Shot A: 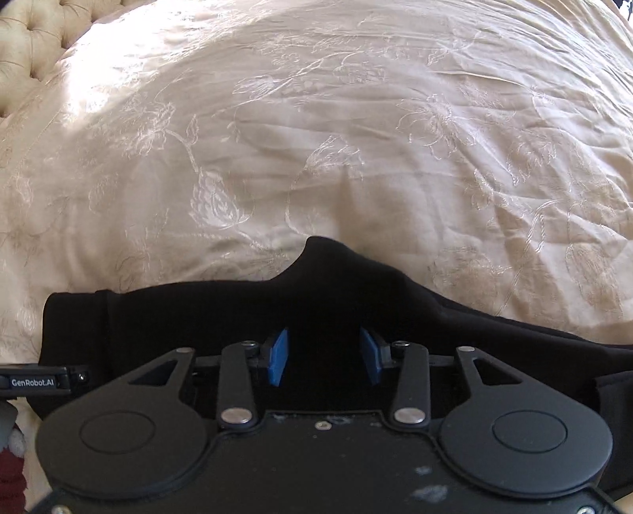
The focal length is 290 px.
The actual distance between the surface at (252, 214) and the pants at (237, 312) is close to 81mm.
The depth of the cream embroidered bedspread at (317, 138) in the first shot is 218mm.
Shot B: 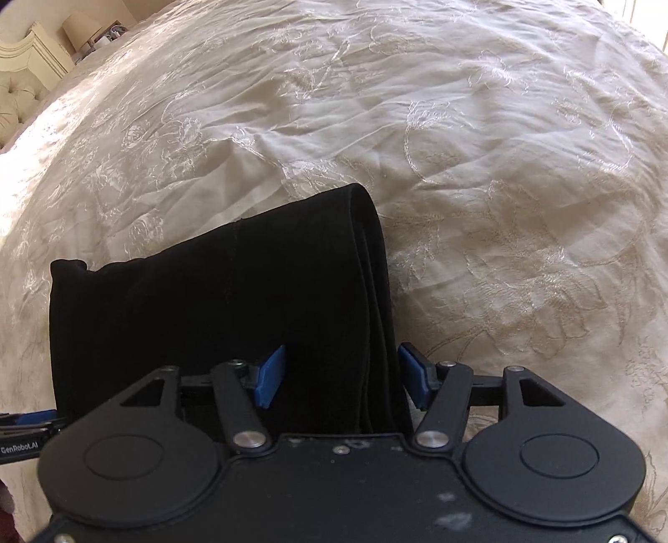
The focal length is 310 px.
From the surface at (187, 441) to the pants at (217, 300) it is 100mm.
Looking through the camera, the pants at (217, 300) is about 144mm away.
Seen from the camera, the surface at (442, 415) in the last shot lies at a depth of 64mm.
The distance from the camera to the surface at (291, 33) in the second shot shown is 296mm.
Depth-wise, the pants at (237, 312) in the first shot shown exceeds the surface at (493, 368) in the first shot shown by 68mm.
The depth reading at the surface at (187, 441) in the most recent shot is 51mm.
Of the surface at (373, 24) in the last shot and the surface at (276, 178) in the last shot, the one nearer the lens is the surface at (276, 178) in the last shot.
